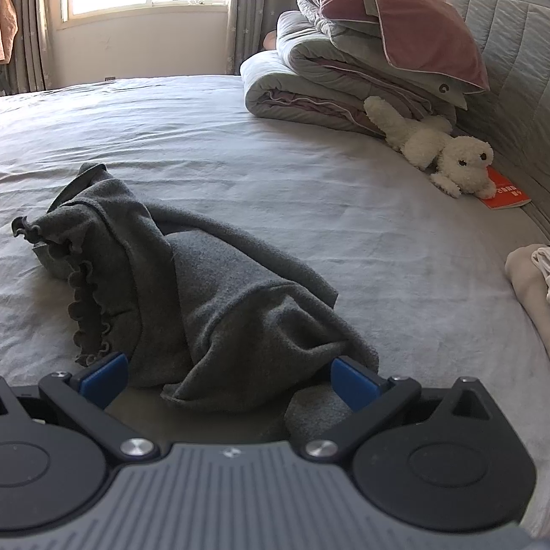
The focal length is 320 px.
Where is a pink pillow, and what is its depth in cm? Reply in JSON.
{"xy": [446, 52], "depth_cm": 39.9}
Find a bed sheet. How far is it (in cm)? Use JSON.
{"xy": [413, 260], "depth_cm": 32.7}
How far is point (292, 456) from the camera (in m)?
0.056
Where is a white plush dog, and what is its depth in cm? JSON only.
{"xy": [463, 159], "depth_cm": 44.2}
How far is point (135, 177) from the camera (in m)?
0.435
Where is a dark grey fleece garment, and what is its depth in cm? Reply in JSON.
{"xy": [211, 314], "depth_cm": 19.5}
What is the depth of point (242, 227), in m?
0.354
